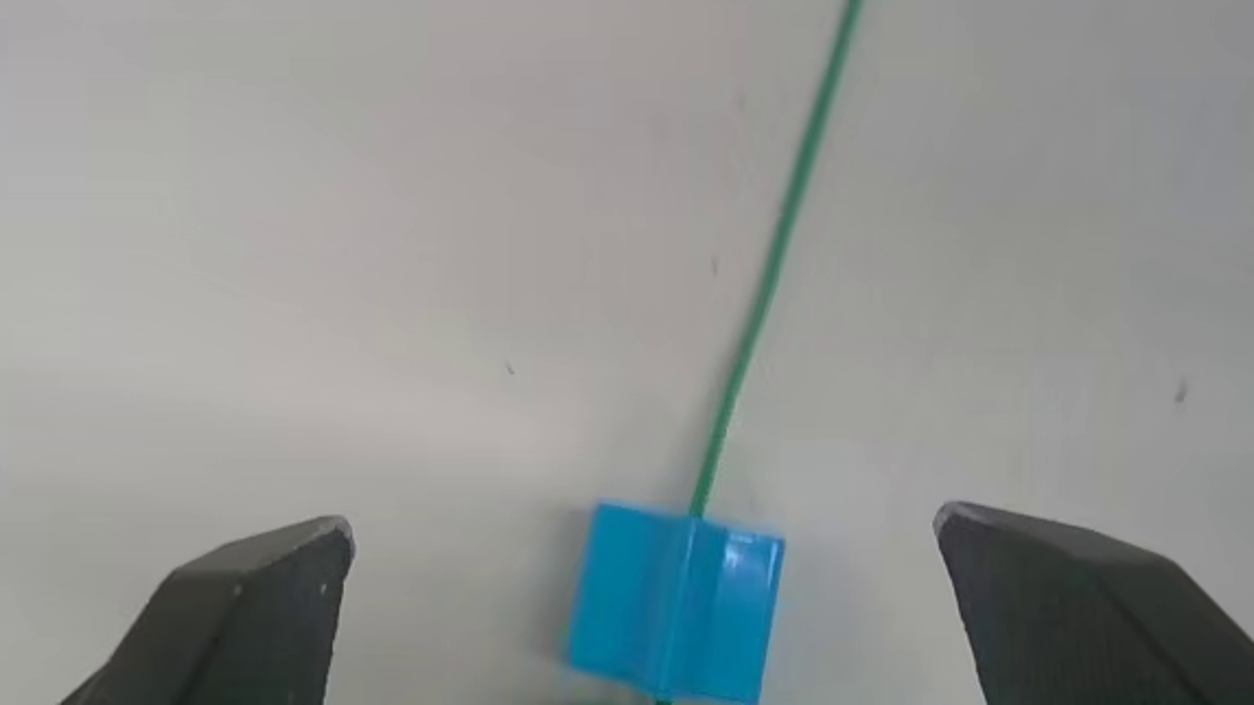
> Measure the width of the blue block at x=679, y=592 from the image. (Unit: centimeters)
3.1
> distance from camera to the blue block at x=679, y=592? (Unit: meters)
0.135
